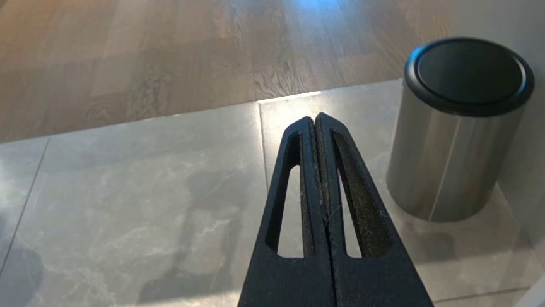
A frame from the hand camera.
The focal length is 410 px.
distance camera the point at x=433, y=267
74.2cm

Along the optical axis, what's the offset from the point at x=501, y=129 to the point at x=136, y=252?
22.9cm

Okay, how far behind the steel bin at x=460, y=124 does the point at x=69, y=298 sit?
19.9cm

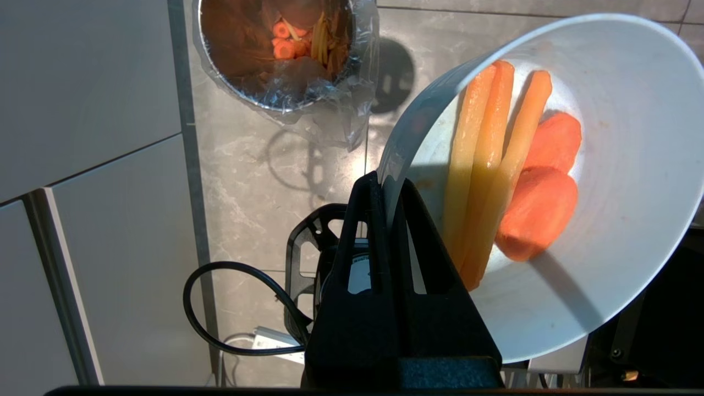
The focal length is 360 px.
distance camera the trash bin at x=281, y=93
46.7cm

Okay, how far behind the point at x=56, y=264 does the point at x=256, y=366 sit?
63.3cm

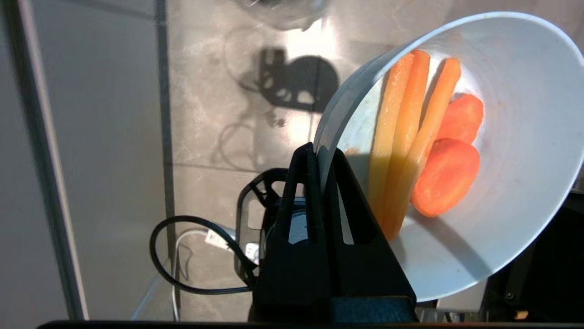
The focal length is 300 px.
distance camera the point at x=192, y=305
103.3cm

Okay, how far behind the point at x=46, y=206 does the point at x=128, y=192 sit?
20.4cm

